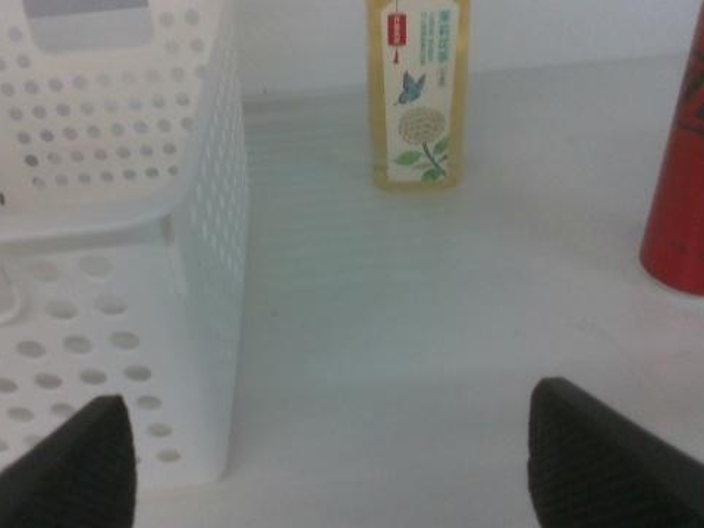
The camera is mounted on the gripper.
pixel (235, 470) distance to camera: 10.6 inches.
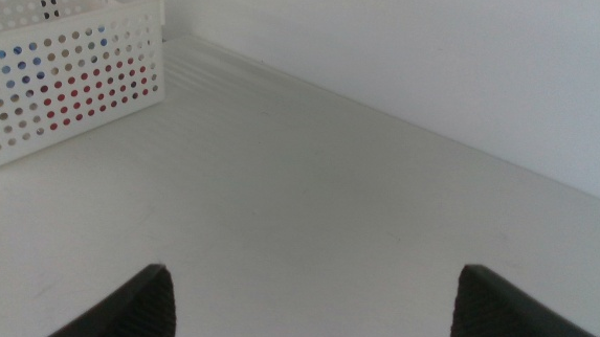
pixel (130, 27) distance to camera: 21.6 inches.
